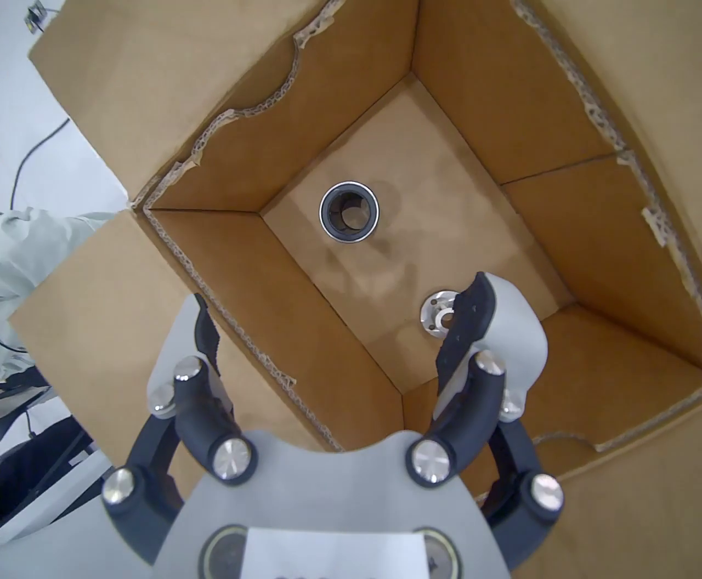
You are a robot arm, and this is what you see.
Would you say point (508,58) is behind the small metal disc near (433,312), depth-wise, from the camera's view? Nope
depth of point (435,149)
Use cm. Close to 25.3 centimeters.
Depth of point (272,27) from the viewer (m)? Estimated at 0.117 meters.
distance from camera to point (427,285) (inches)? About 11.3 inches from the camera.
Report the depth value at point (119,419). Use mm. The depth is 161 millimeters.
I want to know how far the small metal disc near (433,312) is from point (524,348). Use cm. It's about 20.7 centimeters.
